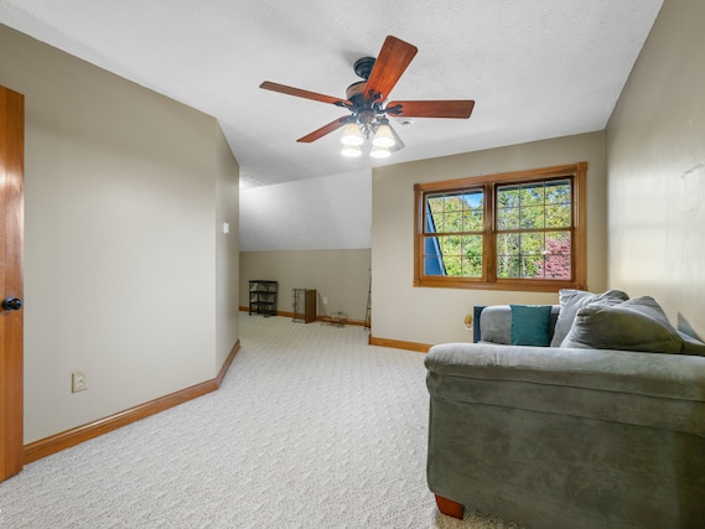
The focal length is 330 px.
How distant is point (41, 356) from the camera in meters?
2.04

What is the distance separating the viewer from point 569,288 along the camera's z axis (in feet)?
11.4

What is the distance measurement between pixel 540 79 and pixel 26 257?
3512 mm

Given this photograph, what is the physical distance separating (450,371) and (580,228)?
297 cm

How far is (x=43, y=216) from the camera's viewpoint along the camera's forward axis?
6.72 feet

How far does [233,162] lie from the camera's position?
4.10 meters

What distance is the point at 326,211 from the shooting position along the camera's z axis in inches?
227

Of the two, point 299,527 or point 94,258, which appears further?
point 94,258

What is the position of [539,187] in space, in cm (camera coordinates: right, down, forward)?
(212, -87, 370)

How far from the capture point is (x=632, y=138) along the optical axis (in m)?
2.24

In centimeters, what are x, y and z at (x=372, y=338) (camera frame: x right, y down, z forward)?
(29, 104, 465)

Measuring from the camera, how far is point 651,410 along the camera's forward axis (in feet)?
3.45

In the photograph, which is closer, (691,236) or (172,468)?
(691,236)

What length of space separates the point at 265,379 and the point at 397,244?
2331 millimetres

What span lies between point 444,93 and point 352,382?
2648 mm

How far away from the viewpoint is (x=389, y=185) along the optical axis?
4516mm

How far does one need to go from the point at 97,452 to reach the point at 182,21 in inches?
101

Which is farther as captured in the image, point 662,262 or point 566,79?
point 566,79

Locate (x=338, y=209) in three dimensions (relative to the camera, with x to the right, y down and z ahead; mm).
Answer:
(-219, -921, 5620)

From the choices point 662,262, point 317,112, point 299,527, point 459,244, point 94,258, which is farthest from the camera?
point 459,244

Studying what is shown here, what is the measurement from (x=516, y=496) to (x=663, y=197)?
163 cm

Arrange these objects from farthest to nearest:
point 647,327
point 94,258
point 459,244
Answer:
point 459,244 > point 94,258 > point 647,327

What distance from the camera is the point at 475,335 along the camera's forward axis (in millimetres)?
3015
